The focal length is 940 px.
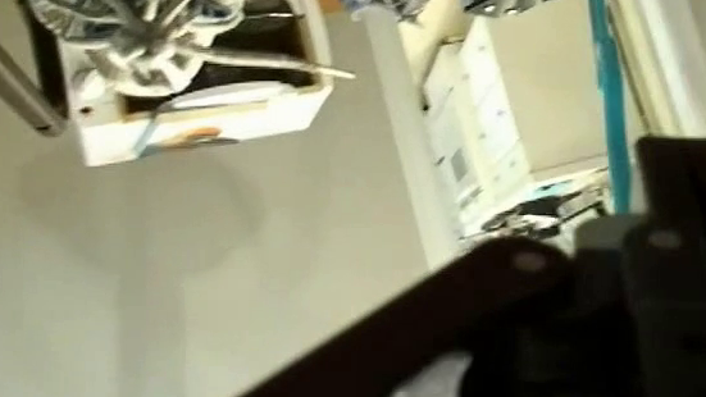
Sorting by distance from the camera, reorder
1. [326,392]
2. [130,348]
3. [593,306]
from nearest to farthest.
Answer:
[326,392] < [593,306] < [130,348]

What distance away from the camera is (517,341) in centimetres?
11.5

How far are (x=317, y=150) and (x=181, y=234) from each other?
40.3 centimetres

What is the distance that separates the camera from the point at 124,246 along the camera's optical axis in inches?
99.40

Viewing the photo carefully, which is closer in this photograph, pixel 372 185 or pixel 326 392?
pixel 326 392

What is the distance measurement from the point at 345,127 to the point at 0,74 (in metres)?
2.186

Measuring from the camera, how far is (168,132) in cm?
136.6

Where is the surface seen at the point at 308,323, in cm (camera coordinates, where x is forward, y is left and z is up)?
(245.9, 10.4, -31.0)

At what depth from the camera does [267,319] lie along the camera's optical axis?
8.058ft

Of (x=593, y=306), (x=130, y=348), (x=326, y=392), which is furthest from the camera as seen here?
(x=130, y=348)

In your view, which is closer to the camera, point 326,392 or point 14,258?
point 326,392

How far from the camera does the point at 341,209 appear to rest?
8.309 feet

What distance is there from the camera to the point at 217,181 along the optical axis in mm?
2562

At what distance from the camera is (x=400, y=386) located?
100 mm

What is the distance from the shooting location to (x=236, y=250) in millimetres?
2507

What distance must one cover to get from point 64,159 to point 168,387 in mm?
677

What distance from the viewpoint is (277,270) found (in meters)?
2.491

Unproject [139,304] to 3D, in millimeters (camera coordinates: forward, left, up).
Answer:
(2472, 514, -253)

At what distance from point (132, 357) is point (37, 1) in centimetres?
213.8

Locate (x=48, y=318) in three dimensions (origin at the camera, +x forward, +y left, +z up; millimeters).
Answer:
(2474, 724, -281)

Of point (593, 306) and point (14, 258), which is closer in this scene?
point (593, 306)

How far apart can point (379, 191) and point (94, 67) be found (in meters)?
2.140

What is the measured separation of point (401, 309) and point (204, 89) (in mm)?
1199
